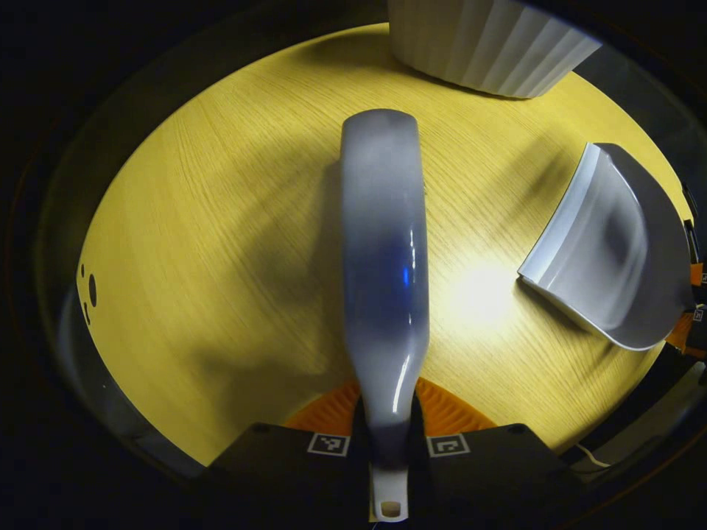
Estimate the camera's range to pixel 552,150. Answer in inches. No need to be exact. 5in.
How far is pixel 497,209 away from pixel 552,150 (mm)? 110mm.
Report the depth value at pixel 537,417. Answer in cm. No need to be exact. 13cm.
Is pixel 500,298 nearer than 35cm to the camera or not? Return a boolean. True
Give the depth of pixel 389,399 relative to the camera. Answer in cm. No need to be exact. 8cm.
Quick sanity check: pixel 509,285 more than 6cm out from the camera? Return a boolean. True
